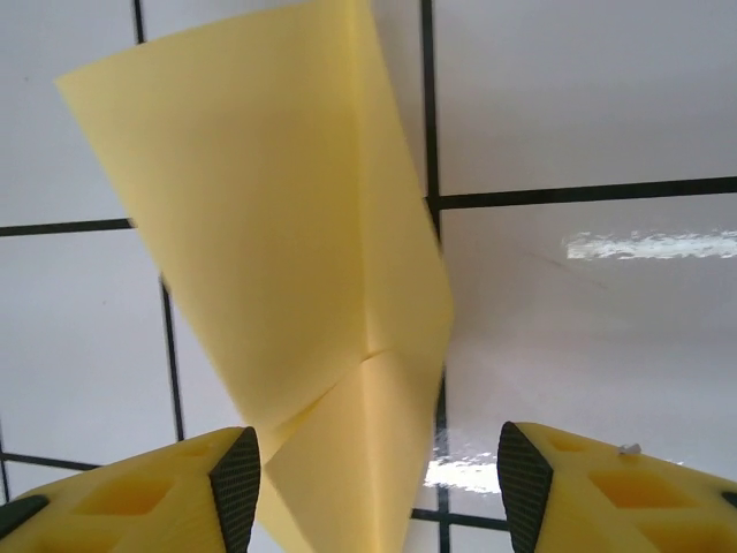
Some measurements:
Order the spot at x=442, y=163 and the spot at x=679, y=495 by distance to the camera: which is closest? The spot at x=679, y=495 is nearer.
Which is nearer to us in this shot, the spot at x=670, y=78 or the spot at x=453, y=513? The spot at x=670, y=78 is closer to the camera.
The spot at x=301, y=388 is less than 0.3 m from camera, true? yes
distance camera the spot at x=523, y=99 About 0.124 m.
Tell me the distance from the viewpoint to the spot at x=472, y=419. I'd say 0.139 m.
